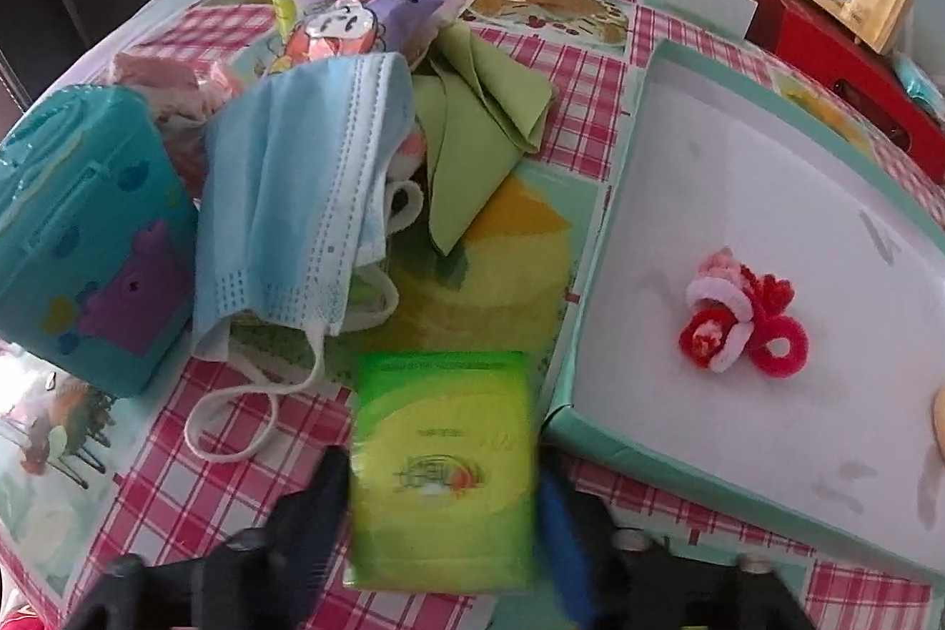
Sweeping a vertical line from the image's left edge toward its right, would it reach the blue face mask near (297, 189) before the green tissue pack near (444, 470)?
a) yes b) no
a) yes
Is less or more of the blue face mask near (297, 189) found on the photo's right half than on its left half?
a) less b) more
a) less
